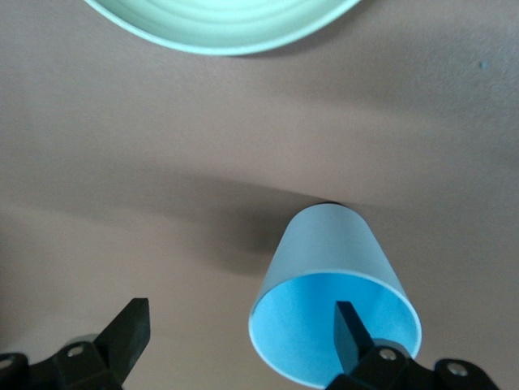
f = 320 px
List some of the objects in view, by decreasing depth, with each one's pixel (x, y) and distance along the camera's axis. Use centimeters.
mint green plate: [200, 27]; 15.5 cm
light blue cup: [328, 254]; 13.9 cm

